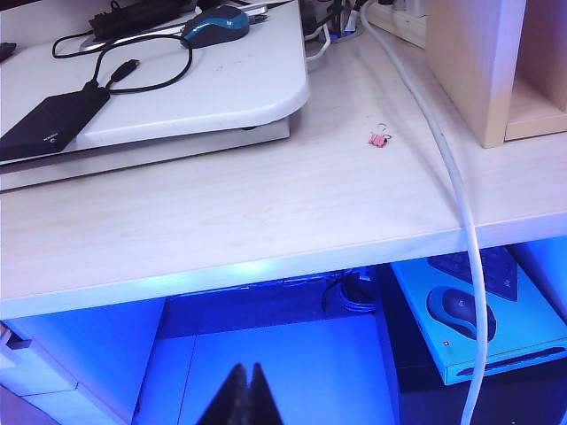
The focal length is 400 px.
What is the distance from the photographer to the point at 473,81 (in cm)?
34.4

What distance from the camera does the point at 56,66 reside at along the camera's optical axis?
623 millimetres

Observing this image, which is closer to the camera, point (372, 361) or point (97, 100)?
point (97, 100)

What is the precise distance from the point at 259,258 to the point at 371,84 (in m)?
0.283

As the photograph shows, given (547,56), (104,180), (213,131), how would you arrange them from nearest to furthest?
(547,56) → (213,131) → (104,180)

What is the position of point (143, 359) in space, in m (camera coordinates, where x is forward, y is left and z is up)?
(0.978, 0.349, -0.359)

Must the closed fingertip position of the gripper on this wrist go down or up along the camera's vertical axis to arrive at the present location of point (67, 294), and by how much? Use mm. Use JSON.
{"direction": "down", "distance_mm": 29}

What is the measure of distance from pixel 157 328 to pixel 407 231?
96.1 centimetres

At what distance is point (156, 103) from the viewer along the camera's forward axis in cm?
42.6

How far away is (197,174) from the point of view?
1.342ft

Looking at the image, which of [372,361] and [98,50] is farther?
[372,361]

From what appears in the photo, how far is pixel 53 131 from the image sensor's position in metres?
0.395

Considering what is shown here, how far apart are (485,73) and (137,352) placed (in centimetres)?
92.9

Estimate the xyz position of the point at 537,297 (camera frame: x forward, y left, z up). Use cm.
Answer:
(50.8, -31.2, -10.9)

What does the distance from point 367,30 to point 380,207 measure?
372 millimetres

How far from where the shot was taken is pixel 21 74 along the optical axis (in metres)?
0.627

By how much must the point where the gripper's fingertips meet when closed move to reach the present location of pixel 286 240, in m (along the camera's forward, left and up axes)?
(0.217, -0.007, 0.014)

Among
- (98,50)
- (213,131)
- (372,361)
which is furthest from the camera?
(372,361)

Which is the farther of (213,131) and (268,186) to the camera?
(213,131)

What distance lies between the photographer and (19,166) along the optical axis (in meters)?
0.436

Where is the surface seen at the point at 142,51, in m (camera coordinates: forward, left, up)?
(0.585, 0.211, 0.230)

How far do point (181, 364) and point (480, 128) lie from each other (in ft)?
2.994

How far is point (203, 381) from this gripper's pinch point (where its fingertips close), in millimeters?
956

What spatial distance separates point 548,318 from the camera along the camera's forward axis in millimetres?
486

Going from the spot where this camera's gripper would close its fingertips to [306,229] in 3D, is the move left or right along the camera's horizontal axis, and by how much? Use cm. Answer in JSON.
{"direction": "right", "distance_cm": 2.3}

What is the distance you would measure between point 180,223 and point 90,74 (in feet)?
1.080

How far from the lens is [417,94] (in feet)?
1.341
